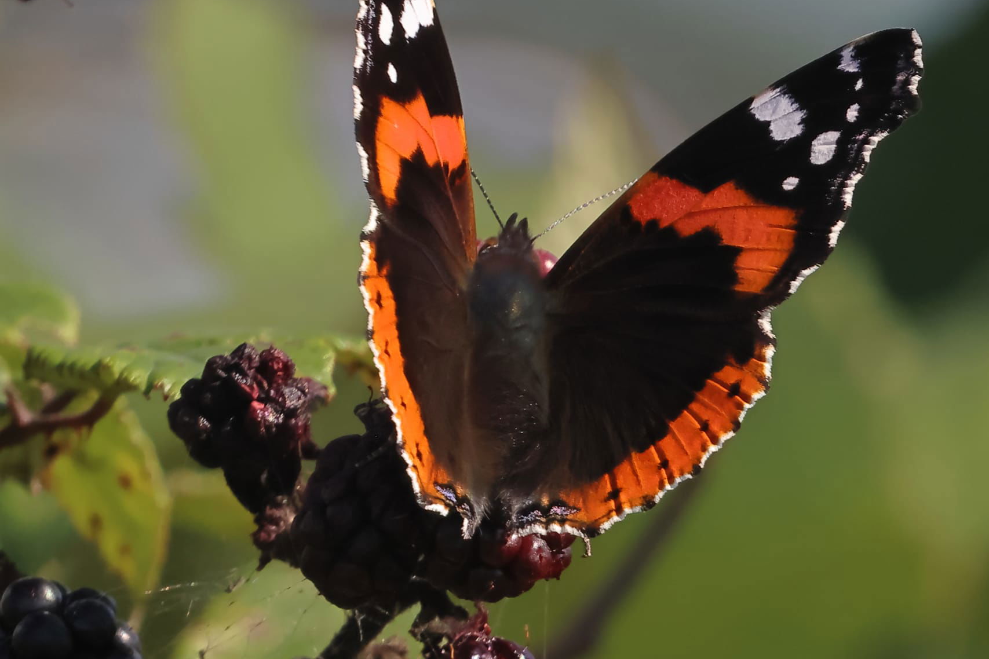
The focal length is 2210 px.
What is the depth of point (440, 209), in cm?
18.8
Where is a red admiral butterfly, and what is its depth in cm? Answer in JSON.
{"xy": [617, 295], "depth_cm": 19.3}
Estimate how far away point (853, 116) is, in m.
0.179
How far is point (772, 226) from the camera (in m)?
0.183
